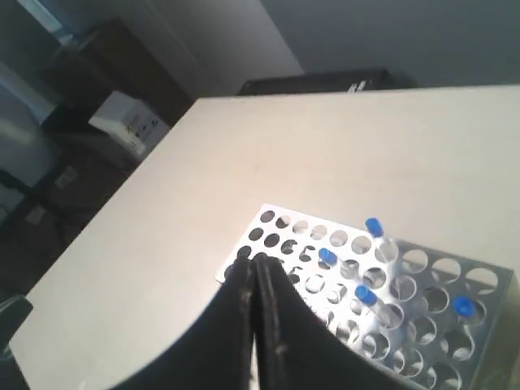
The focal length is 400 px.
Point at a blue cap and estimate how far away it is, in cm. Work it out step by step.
Position in the image: (363, 292)
Endpoints: (357, 287), (374, 304)
Apparent size = √((374 - 357)² + (304 - 287)²) = 24 px
Physical size ≈ 2.1 cm
Depth = focal length · physical size / apparent size = 400 · 2.1 / 24 = 35.0 cm
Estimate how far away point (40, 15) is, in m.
2.149
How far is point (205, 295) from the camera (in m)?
0.601
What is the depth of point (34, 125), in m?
2.245
